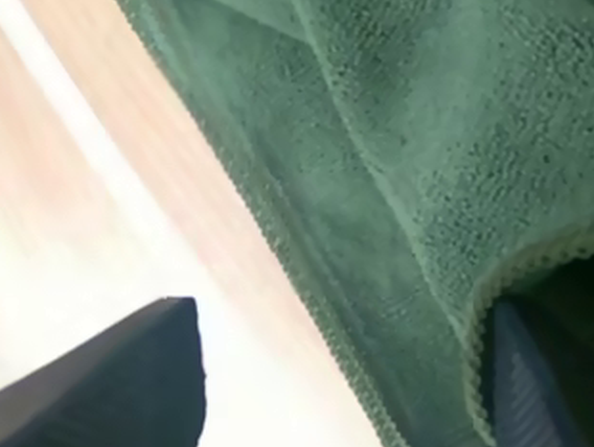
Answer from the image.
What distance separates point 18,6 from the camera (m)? 0.299 m.
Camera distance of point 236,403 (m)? 0.275 m.
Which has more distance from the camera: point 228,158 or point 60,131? Point 60,131.
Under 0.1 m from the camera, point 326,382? Nope.
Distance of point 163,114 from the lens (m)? 0.274 m.
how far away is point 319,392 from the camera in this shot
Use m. 0.259 m.
